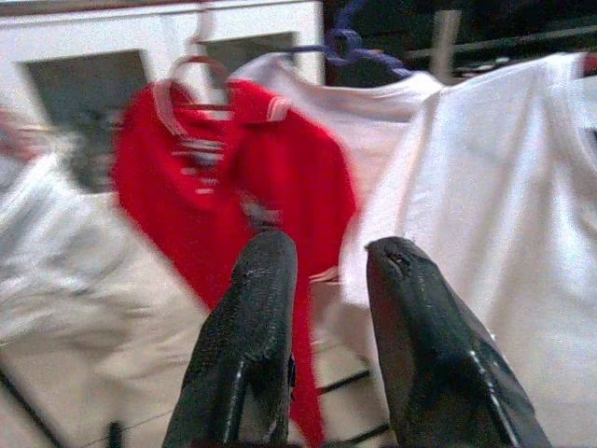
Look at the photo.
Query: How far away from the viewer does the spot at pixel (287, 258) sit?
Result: 0.083 m.
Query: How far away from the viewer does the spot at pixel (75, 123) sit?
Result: 0.879 m.
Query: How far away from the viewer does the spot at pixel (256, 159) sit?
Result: 0.406 m.
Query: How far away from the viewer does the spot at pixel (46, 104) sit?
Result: 0.817 m.
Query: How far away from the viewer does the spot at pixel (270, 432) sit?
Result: 0.061 m.
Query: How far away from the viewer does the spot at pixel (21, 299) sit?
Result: 0.298 m.
